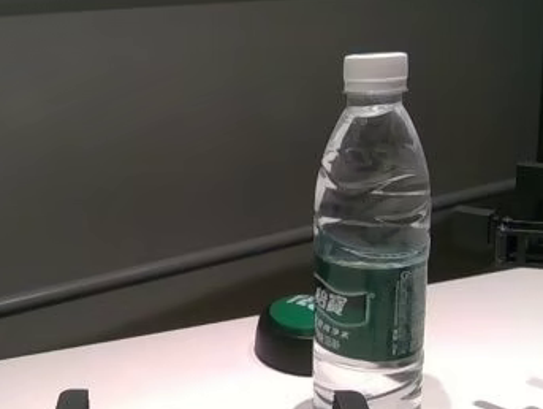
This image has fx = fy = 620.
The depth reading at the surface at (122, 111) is 926 millimeters.
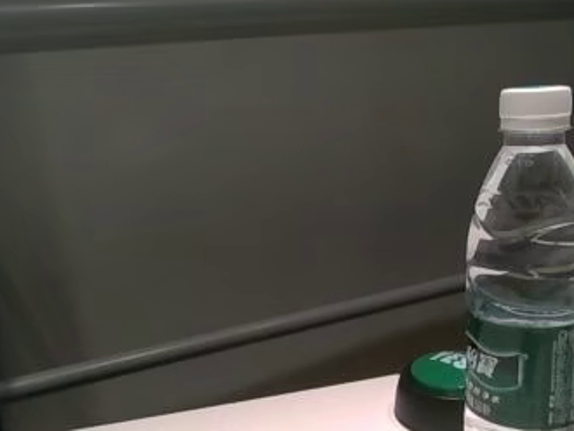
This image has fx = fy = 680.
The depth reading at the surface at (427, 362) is 472 millimeters.
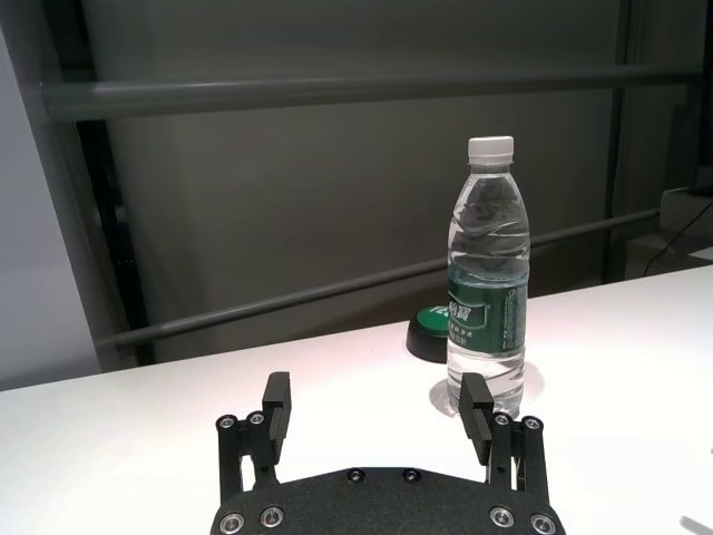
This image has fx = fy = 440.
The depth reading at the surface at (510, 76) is 831 millimeters.
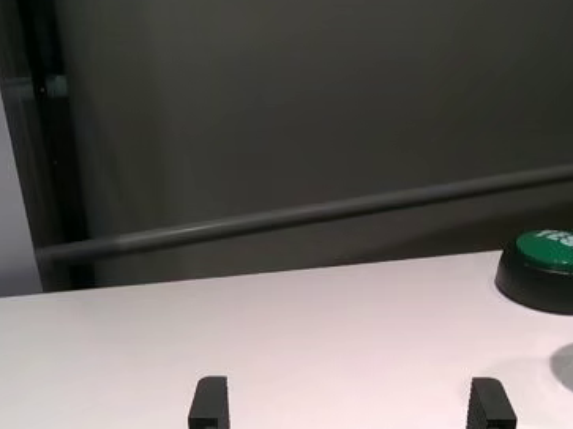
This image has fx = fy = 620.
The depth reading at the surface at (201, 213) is 922 millimeters.
